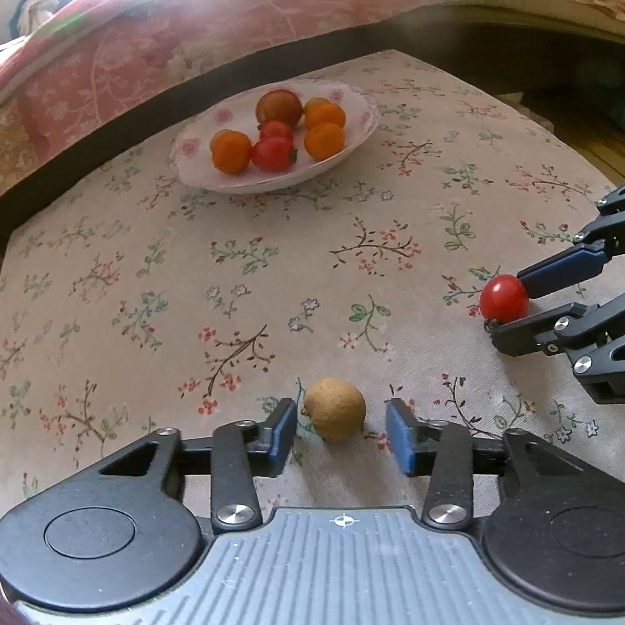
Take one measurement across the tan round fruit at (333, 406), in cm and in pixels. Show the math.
Physical size ≈ 2.9 cm
Endpoints: (326, 441), (339, 379)
Apparent size = √((339 − 326)² + (441 − 379)²) = 63 px
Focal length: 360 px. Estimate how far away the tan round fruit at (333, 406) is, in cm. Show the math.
Depth = focal length × physical size ÷ apparent size = 360 × 2.9 ÷ 63 = 16.6 cm
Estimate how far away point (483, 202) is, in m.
0.24
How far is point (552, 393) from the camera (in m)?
0.17
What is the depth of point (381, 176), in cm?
25.9
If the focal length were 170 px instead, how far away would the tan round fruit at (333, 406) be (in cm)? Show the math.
Depth = focal length × physical size ÷ apparent size = 170 × 2.9 ÷ 63 = 7.8 cm
